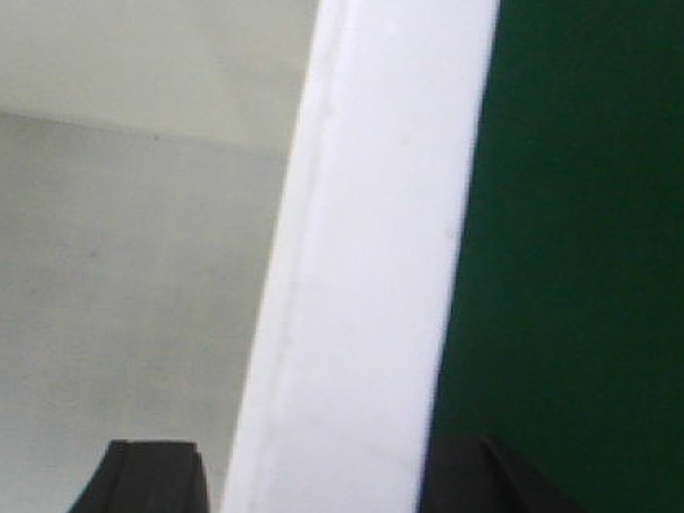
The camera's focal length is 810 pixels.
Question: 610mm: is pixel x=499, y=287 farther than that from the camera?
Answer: Nope

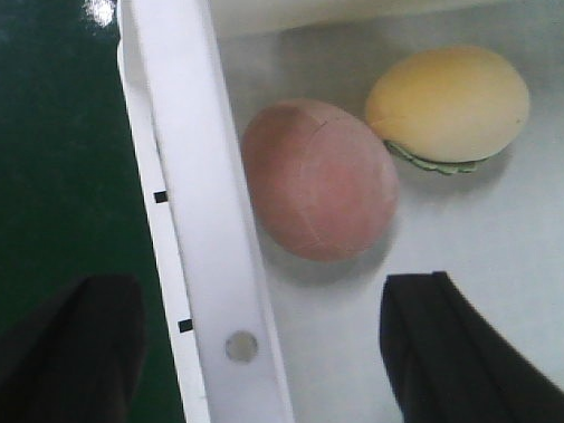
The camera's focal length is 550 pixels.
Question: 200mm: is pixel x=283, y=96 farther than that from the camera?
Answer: Yep

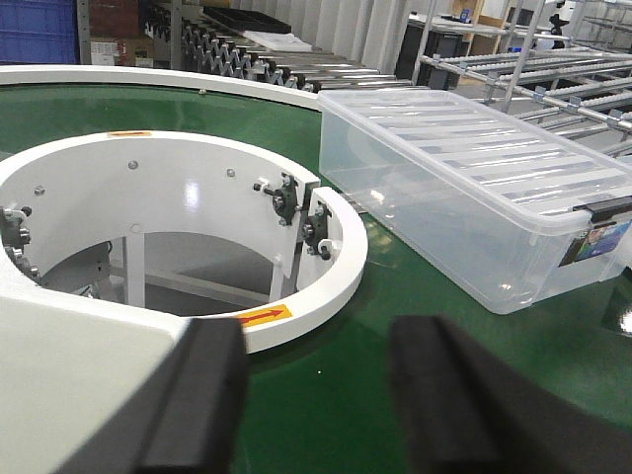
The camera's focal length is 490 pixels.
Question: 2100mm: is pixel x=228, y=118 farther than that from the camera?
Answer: Nope

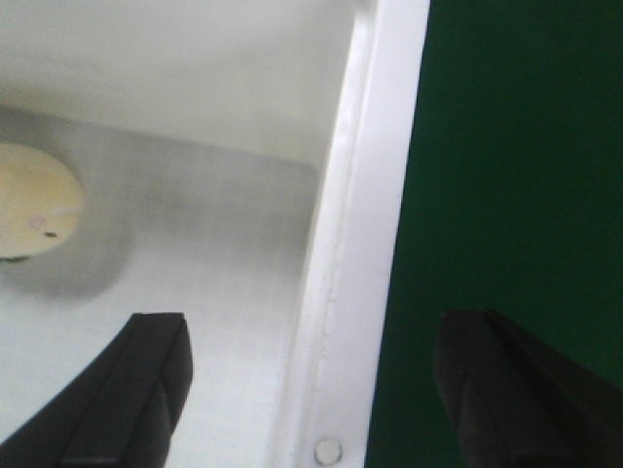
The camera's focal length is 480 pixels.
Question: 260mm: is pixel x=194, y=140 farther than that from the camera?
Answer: Yep

